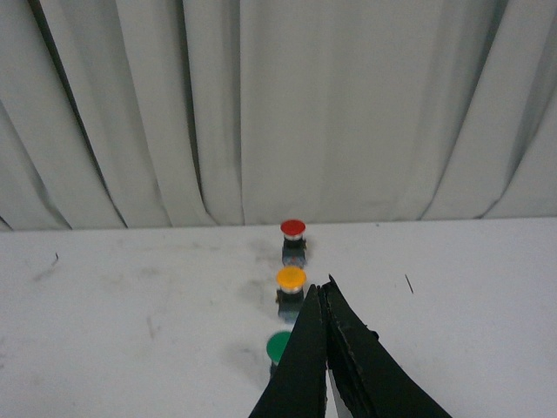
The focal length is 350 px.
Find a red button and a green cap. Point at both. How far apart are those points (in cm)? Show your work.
Red button: pixel (292, 226), depth ≈ 52.6 cm
Green cap: pixel (277, 343), depth ≈ 35.2 cm
Difference across the image ≈ 11.4 cm
Depth difference = 52.6 - 35.2 = 17.4 cm
Straight-line distance = √(difference across the image² + depth difference²) = √(11.4² + 17.4²) = 20.8 cm
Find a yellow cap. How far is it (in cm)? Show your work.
Location: (291, 278)
Edge pixels: (277, 278), (305, 278)
Apparent size = 305 - 277 = 28 px
Actual size ≈ 3.6 cm
Distance from the camera = focal length · actual size / apparent size = 350 · 3.6 / 28 = 45.0 cm
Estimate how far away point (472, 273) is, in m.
0.54
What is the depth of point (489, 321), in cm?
45.6
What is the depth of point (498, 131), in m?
0.53
